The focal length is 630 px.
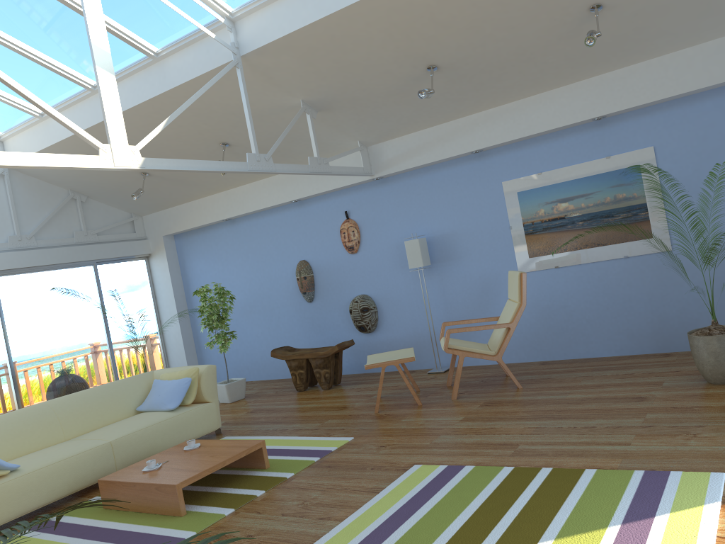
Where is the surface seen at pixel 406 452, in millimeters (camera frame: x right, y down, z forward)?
(299, 1217, 4241)

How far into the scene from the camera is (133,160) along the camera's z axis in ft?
14.2

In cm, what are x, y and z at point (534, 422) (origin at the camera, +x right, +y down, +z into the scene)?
(120, 105, 436)

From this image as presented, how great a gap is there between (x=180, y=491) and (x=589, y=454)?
2.42 m

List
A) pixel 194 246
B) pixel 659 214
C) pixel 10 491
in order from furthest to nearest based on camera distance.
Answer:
1. pixel 194 246
2. pixel 659 214
3. pixel 10 491

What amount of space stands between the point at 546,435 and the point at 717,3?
3.43 m

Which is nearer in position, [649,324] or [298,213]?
[649,324]

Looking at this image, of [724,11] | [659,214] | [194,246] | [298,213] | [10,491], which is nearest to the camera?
[10,491]

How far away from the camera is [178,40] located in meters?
5.71

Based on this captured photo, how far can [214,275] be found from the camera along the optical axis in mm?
8721

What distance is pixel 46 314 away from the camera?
7739 millimetres

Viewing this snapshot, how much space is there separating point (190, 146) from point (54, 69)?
1510mm

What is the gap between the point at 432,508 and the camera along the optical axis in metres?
3.21

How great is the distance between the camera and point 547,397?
4.96 metres

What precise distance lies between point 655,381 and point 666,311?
1.07 metres

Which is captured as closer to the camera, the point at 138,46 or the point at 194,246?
the point at 138,46

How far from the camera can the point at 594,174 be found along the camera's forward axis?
5846 millimetres

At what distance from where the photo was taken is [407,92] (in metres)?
5.87

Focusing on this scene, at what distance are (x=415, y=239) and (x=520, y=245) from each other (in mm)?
1085

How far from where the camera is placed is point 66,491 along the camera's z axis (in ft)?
14.6

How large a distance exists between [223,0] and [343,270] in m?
3.35

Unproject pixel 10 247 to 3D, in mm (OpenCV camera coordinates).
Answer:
(-4184, -291, 7473)
